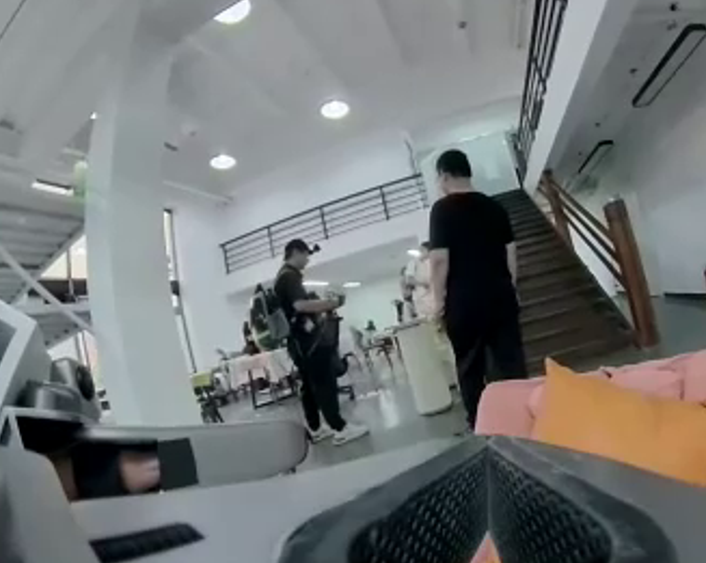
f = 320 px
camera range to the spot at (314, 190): 7.652 metres
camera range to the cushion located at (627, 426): 0.403 metres
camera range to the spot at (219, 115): 6.451 metres
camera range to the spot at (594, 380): 0.502 metres
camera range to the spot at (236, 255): 8.163 metres
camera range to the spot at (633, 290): 1.859 metres
